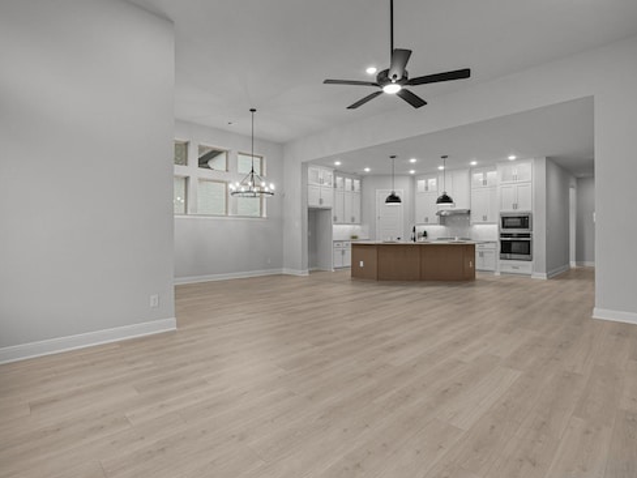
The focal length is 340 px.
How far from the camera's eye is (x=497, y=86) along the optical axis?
5749mm

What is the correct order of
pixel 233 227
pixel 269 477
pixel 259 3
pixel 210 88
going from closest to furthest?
1. pixel 269 477
2. pixel 259 3
3. pixel 210 88
4. pixel 233 227

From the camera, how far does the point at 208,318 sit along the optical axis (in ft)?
14.7

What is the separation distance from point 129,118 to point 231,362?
9.19 ft

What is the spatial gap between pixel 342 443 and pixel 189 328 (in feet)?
8.93

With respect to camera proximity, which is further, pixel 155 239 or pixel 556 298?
pixel 556 298

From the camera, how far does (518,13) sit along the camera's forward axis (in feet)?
13.5

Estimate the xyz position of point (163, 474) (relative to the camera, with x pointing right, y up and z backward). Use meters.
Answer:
(-0.73, -1.11, -1.54)

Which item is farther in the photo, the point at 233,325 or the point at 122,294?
the point at 233,325

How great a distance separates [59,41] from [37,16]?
9.8 inches

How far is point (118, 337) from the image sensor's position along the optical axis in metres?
3.44

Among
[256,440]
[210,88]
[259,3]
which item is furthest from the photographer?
[210,88]

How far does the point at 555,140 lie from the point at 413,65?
4.07m

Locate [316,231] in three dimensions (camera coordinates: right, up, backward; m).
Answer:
(-0.11, 0.23, -10.88)

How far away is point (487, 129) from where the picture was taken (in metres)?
6.53

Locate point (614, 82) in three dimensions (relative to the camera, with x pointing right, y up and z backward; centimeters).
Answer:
(387, 206, -480)

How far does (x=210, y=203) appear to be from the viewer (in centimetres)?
818

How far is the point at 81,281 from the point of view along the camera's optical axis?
3210 mm

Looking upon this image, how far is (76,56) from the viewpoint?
3194 millimetres

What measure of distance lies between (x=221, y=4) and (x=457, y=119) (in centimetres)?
434

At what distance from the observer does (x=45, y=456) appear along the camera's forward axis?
5.33ft

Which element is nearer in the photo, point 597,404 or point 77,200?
point 597,404

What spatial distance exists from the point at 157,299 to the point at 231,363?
1440 mm
